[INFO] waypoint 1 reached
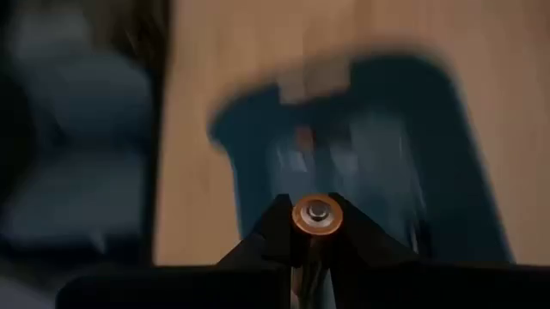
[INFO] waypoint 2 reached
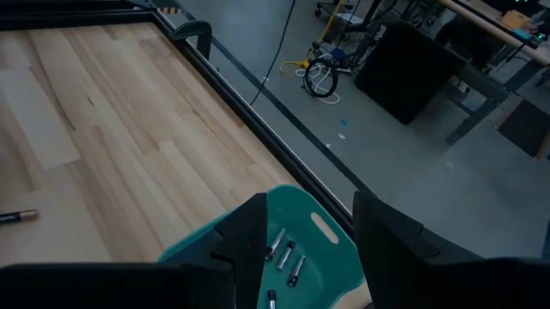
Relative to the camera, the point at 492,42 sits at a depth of 2.09 m.
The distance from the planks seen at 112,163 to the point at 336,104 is 1.97 m.
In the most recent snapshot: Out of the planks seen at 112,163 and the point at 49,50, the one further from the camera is the point at 49,50.
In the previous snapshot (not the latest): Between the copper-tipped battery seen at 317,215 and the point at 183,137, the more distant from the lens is the point at 183,137.
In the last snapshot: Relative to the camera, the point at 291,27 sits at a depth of 2.81 m.
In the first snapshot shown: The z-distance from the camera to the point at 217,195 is 0.26 m.
